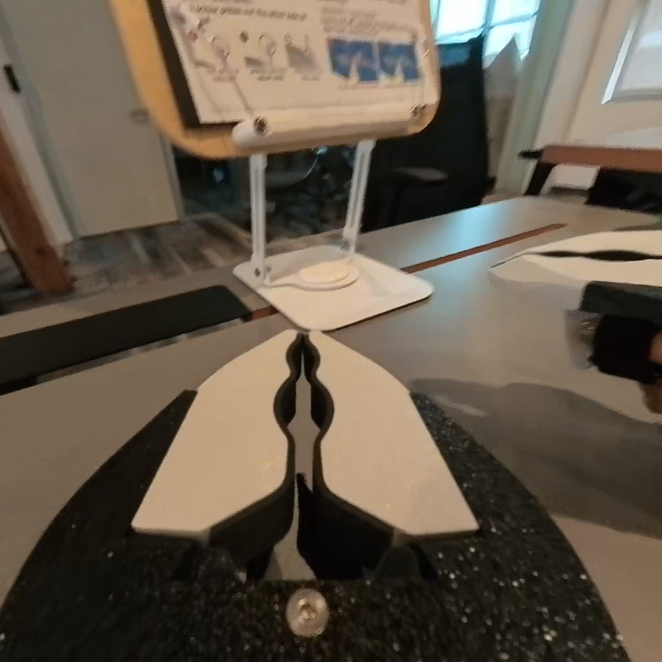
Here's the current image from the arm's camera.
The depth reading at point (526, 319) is thirty-seven centimetres.
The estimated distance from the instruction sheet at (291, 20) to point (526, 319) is thirty-four centimetres.
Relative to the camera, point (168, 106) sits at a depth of twenty-seven centimetres.
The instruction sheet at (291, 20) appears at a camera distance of thirty-three centimetres.
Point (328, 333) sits thirty-five centimetres from the camera.
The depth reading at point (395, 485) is seven centimetres.
